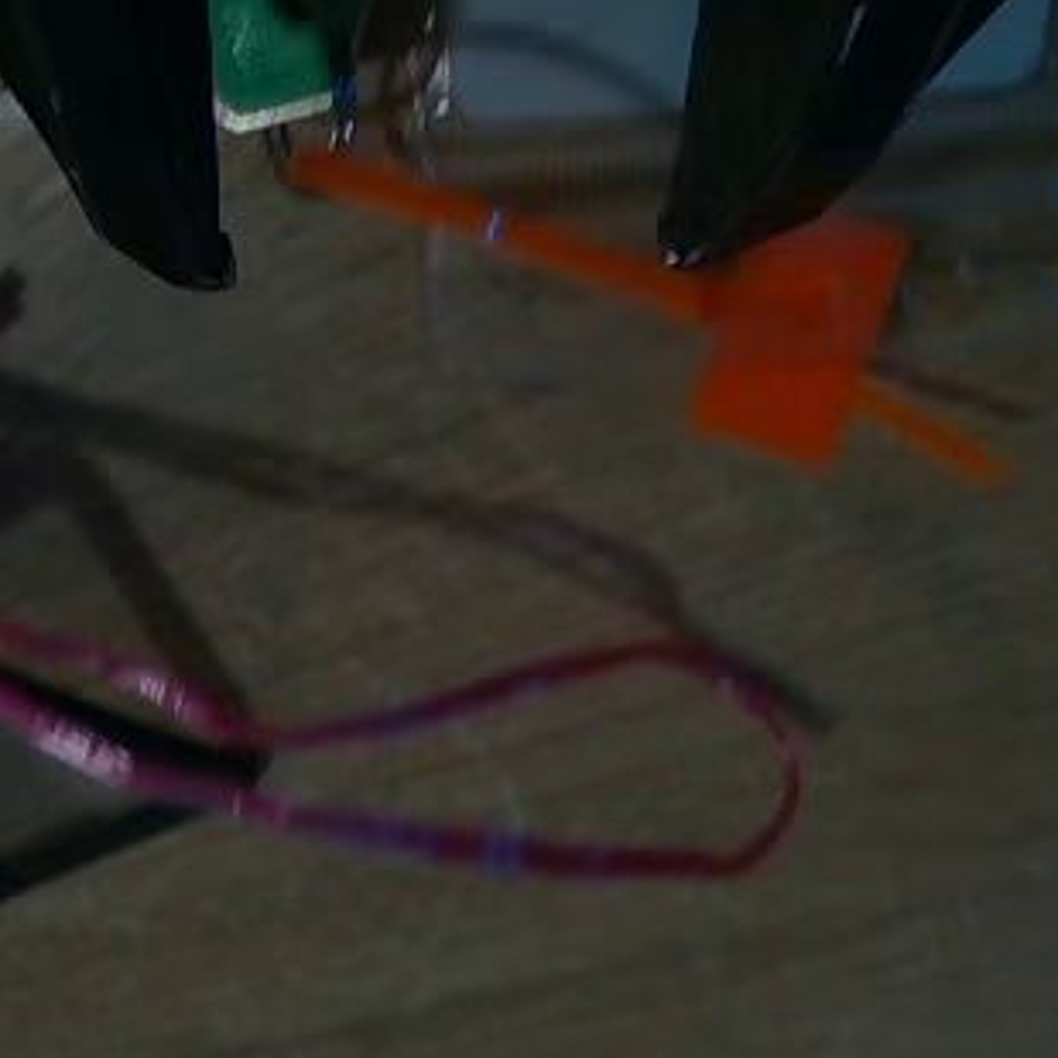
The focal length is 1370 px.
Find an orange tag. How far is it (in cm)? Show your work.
Location: (802, 303)
Opposite edges: (713, 302), (870, 352)
Span in pixels = sqrt((870 - 713)^2 + (352 - 302)^2) = 165 px
Actual span: about 1.8 cm
Distance = focal length * actual span / span in pixels = 1370 * 1.8 / 165 = 14.9 cm
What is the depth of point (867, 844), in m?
0.197
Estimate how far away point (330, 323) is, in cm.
16.2
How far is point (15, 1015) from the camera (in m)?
0.260
